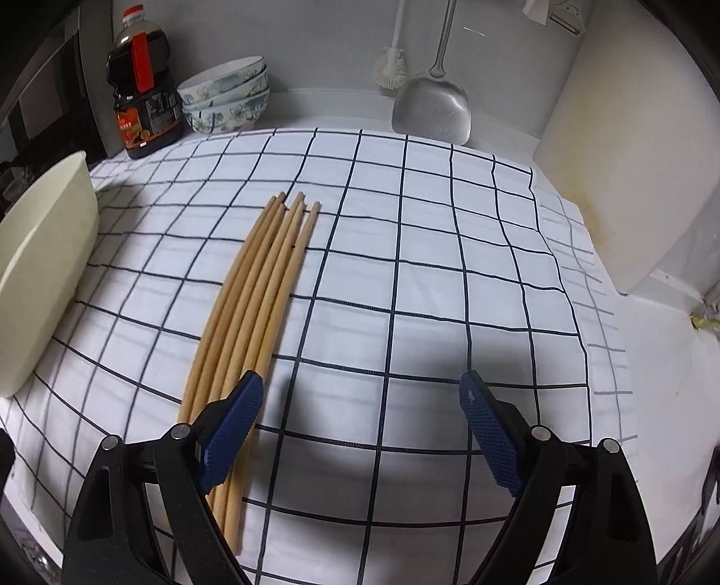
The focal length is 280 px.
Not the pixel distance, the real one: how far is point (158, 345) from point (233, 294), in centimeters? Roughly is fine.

6 centimeters

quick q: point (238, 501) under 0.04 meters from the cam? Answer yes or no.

No

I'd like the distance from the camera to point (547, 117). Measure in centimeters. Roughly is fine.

27 centimeters

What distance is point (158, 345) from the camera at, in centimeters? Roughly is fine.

13 centimeters

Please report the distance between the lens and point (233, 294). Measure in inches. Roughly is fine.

6 inches

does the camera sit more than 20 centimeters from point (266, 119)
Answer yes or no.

Yes

